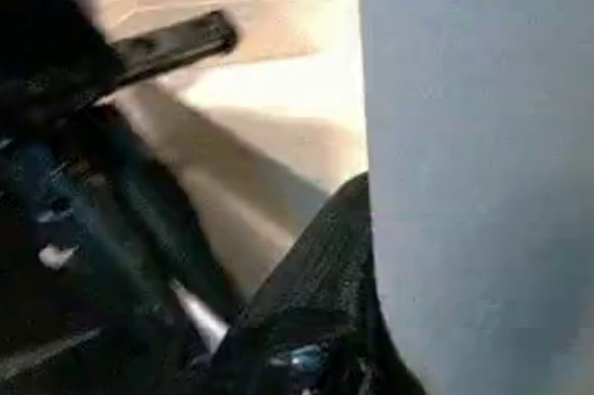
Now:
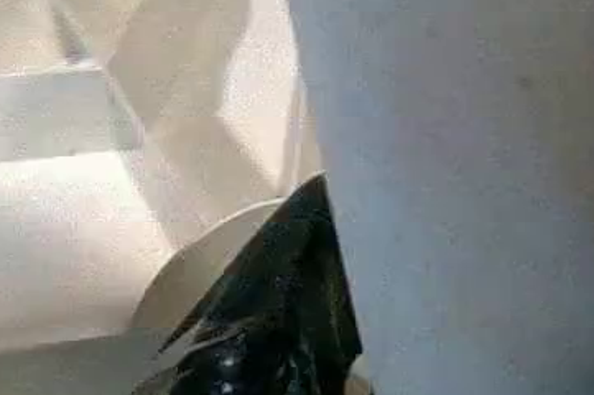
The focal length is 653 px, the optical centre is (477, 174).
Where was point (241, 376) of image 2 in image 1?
on the gripper
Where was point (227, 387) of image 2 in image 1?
on the gripper
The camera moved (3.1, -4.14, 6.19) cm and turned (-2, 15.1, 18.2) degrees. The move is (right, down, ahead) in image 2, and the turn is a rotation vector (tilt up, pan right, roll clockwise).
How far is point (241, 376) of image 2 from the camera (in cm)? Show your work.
Match in image 1: it moves with the camera, so can't triangulate
Estimated depth ≈ 6.2 cm
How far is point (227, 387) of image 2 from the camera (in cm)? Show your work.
Match in image 1: it moves with the camera, so can't triangulate
Estimated depth ≈ 6.1 cm
